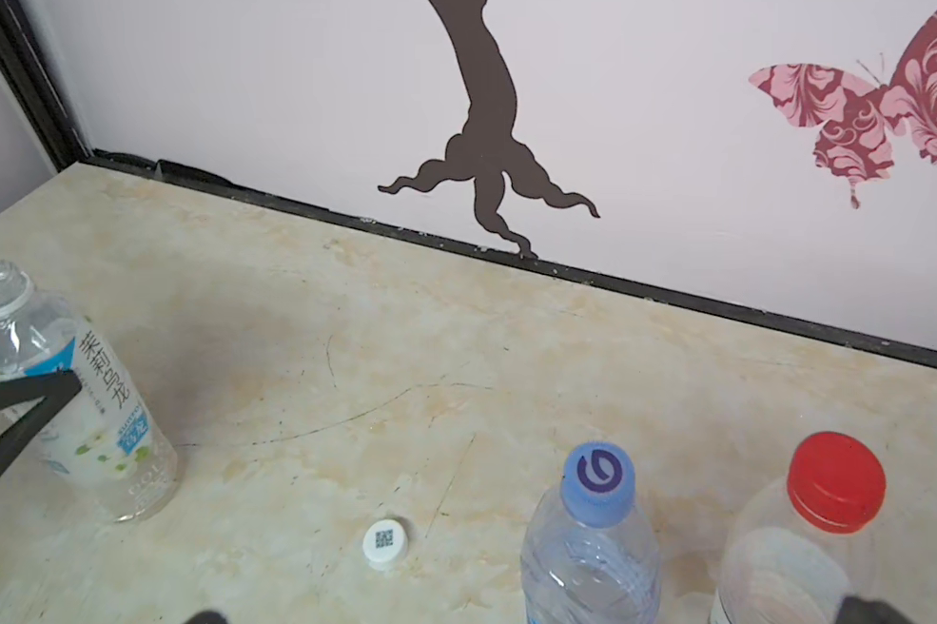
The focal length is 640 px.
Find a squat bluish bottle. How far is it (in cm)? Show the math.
Pixel: (592, 617)
Edges: (521, 581), (660, 571)
Apparent span = sqrt((660 - 521)**2 + (581 - 571)**2) = 139 px
Real span ~ 6.8 cm
Depth = focal length * real span / apparent span = 640 * 6.8 / 139 = 31.3 cm
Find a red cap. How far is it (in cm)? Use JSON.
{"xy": [836, 482], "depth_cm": 23.3}
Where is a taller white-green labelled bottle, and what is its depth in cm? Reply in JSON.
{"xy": [83, 399], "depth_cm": 39.2}
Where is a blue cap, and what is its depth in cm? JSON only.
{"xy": [600, 471], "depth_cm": 27.3}
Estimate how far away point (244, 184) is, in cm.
79.6
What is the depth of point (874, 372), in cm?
55.4
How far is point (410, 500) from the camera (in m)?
0.479
